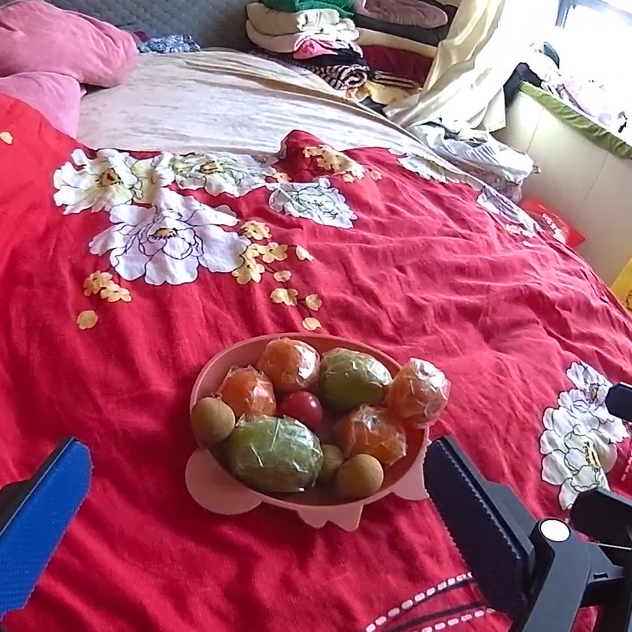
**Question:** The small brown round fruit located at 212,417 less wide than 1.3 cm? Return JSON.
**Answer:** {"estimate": false}

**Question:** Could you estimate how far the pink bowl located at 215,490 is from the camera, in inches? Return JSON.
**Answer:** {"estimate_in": 8.5}

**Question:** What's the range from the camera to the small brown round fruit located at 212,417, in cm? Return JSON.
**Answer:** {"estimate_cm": 22.9}

